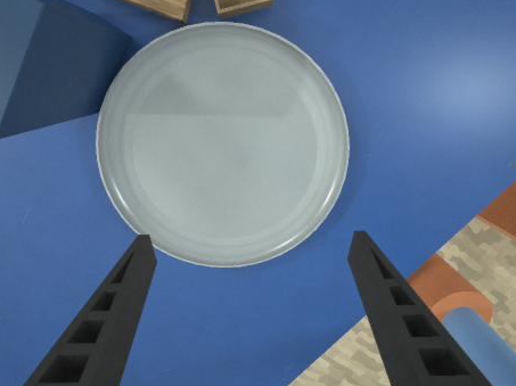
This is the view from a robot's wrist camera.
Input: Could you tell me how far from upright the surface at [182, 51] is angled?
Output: 69°
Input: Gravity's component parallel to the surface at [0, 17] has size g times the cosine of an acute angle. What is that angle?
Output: 90°
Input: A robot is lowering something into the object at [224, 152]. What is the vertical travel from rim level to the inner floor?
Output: 1.8 centimeters
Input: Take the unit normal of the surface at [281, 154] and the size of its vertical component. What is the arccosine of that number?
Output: 0°
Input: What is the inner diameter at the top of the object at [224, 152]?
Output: 25.2 centimeters
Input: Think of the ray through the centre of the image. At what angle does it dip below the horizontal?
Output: 68°
